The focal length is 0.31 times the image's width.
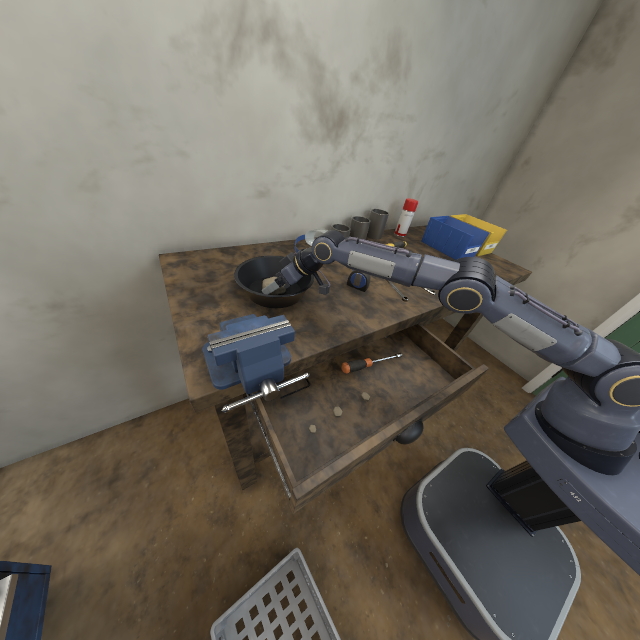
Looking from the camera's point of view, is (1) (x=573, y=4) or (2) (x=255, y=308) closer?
(2) (x=255, y=308)

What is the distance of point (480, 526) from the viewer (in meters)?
0.86

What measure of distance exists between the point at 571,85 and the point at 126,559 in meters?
3.00

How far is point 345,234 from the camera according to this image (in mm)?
1049

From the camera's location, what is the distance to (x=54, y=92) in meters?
0.51

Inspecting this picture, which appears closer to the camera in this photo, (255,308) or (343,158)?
(255,308)

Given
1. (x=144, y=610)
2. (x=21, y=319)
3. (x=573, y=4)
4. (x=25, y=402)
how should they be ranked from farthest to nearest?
(x=573, y=4) > (x=25, y=402) > (x=144, y=610) > (x=21, y=319)

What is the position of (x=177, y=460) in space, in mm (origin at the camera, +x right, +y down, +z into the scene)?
(-677, 668, 1106)

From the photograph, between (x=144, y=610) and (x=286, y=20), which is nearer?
(x=286, y=20)

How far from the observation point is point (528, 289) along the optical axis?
1636mm

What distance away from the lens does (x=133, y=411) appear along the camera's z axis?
3.901 feet

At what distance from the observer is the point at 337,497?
107.9 cm

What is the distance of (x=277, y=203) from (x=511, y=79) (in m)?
1.31

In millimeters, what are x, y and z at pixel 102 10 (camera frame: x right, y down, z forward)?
(-451, -642, 483)

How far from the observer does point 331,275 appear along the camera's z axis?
85.0 cm

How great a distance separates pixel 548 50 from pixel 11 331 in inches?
98.72

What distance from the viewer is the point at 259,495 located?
1.05 metres

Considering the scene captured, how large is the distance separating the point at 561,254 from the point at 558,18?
3.670 feet

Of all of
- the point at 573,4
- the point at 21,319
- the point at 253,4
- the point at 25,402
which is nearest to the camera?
the point at 253,4

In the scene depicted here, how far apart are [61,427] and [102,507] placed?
0.40 m

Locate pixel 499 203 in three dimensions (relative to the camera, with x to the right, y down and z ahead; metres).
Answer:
(1.273, -0.826, 1.651)

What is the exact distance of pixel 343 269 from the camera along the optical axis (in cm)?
89.6

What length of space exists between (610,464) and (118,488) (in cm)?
160.9
